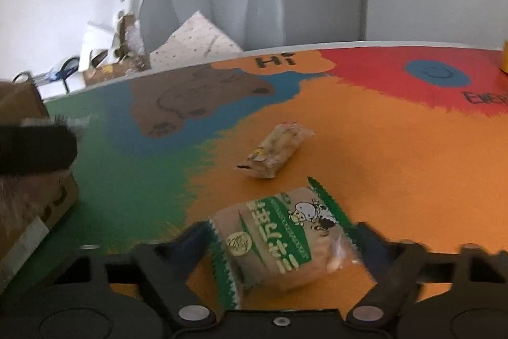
the green-and-white bread packet located at <285, 236> is the destination; in depth from the camera, the small beige snack packet located at <277, 151> goes closer
the on-screen vertical direction for getting the small beige snack packet located at <277, 151> to the green-and-white bread packet located at <285, 236> is down
